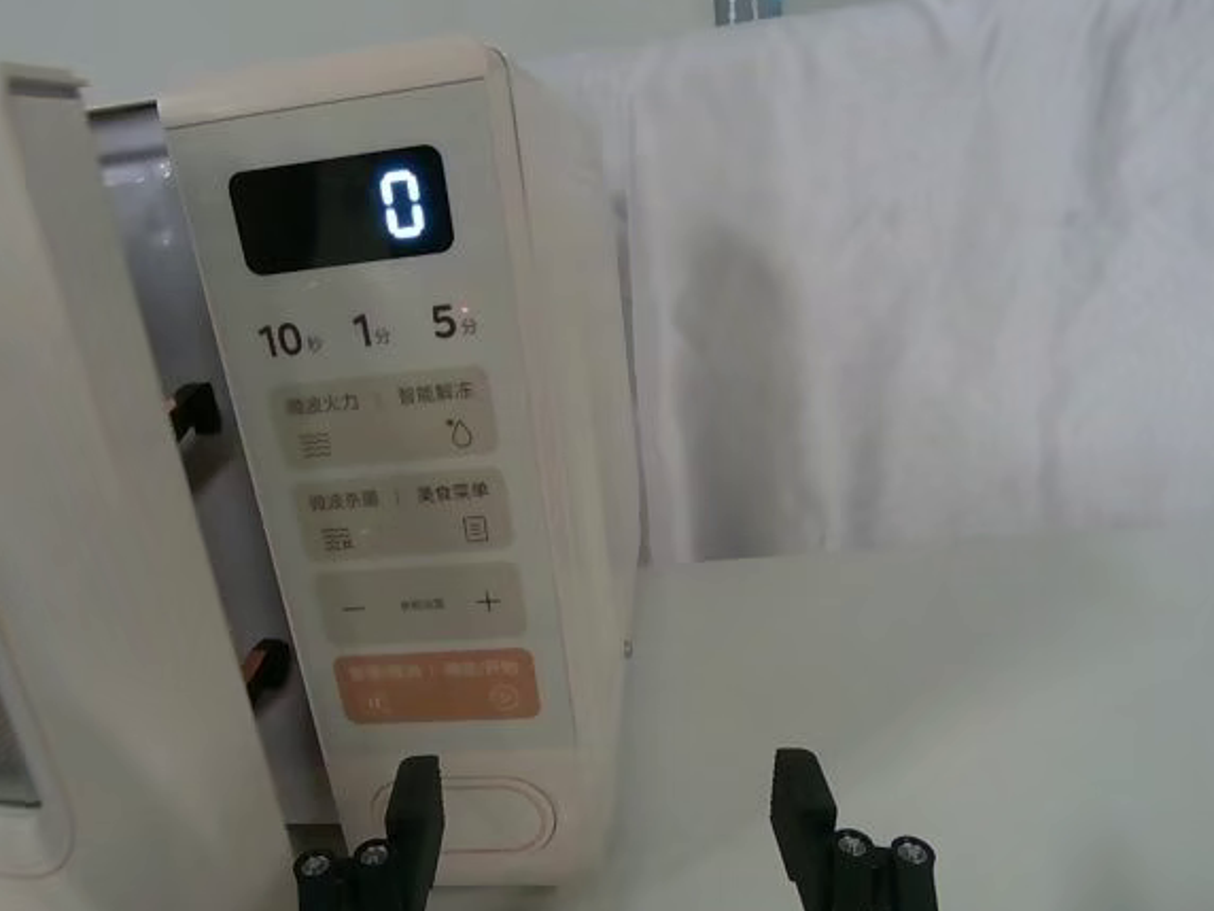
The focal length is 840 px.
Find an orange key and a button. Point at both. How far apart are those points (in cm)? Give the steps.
Orange key: pixel (431, 686), depth ≈ 23.8 cm
Button: pixel (474, 810), depth ≈ 25.2 cm
Difference in the image plane ≈ 4.2 cm
Depth difference = 25.2 − 23.8 = 1.4 cm
Distance = √(difference in the image plane² + depth difference²) = √(4.2² + 1.4²) = 4.4 cm
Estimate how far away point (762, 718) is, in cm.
35.3
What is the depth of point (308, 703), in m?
0.25
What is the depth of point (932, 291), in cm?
51.4
